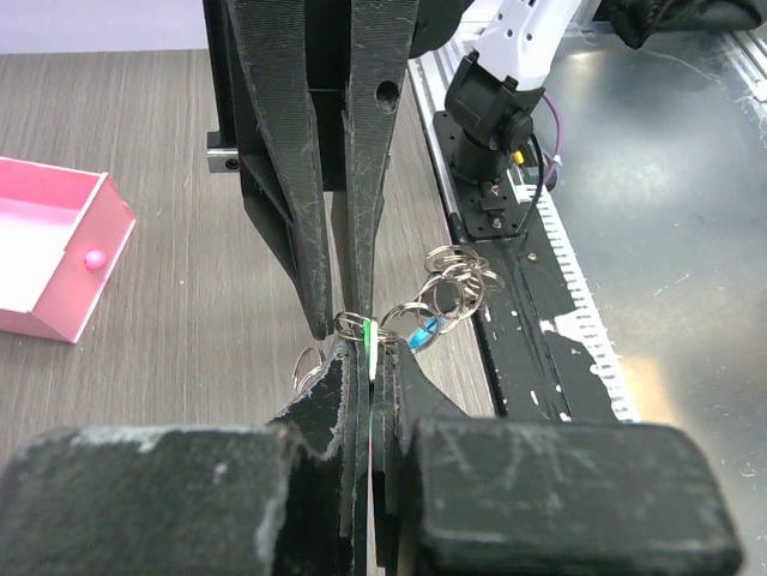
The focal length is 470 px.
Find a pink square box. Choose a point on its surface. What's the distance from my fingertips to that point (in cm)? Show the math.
Where the fingertips would meet: at (373, 348), depth ≈ 14.9 cm
Pink square box: at (78, 255), depth ≈ 42.3 cm
Ahead = object depth - fingertip depth = 42.3 - 14.9 = 27.4 cm
Right of the fingertips ≈ -27.5 cm
Down from the fingertips ≈ -5.1 cm
Distance = sqrt(ahead^2 + right^2 + down^2) = sqrt(27.4^2 + (-27.5)^2 + (-5.1)^2) = 39.2 cm
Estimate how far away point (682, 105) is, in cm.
66.1
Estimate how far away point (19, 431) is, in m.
0.40
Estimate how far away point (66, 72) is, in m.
0.61
